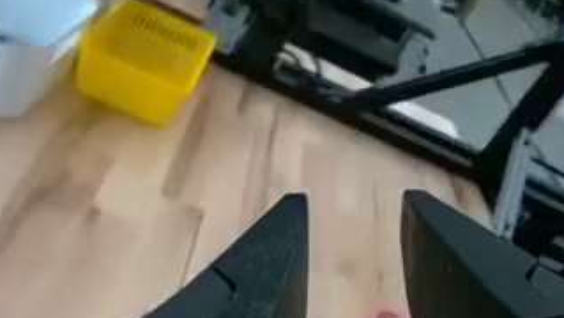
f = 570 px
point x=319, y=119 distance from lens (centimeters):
75.7
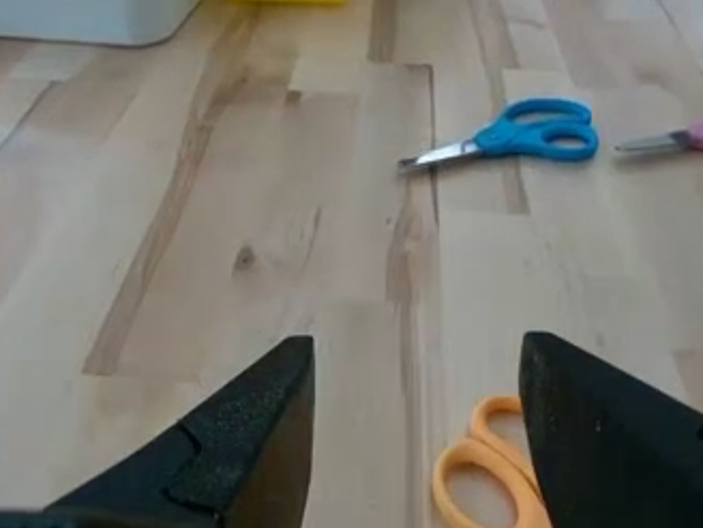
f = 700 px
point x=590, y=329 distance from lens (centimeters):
27.6
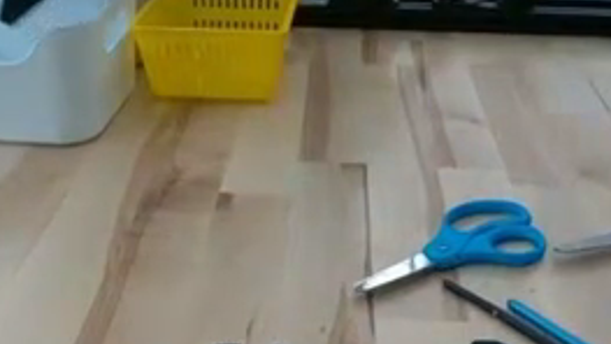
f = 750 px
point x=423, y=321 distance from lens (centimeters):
34.5
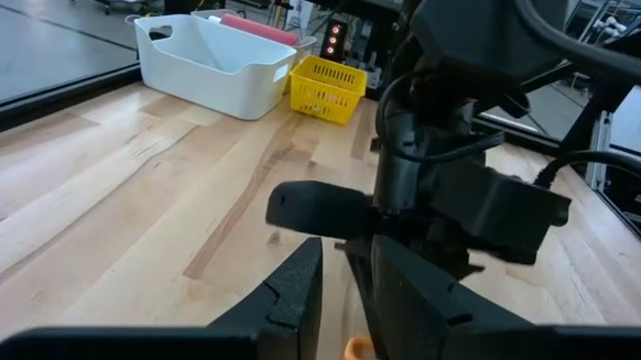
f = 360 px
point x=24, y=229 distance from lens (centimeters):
24.6
